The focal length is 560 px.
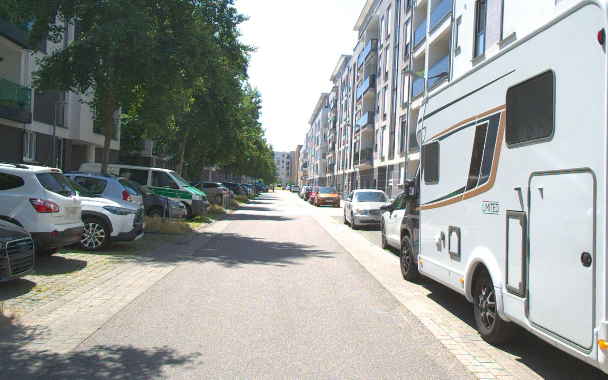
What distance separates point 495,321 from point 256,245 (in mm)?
9154

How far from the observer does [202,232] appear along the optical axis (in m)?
17.7

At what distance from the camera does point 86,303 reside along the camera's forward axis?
7040mm

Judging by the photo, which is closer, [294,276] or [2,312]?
[2,312]

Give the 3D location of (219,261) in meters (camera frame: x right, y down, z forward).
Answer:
(-1.65, 1.34, 11.04)

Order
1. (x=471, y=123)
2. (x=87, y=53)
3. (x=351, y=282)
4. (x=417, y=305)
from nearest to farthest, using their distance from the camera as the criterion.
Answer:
(x=471, y=123), (x=417, y=305), (x=351, y=282), (x=87, y=53)

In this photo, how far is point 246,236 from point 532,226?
41.0ft

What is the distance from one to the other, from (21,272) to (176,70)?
31.9 ft

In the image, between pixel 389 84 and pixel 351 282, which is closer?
pixel 351 282

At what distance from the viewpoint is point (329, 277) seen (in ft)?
30.4

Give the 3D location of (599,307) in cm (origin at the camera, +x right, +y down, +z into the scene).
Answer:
(198, 75, 375)

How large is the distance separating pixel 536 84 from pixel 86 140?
27.7 metres

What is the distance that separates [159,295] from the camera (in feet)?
24.7

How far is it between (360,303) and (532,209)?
314 cm

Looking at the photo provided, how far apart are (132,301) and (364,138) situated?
140 feet

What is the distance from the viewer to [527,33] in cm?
474

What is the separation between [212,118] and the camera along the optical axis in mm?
29304

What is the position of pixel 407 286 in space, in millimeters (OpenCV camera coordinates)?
(1611, 1430, 8686)

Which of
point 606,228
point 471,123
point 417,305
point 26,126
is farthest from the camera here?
point 26,126

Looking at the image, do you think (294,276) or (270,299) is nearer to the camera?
(270,299)

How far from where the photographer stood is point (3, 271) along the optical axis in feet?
23.6

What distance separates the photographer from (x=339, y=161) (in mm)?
71536

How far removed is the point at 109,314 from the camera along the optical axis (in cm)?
648
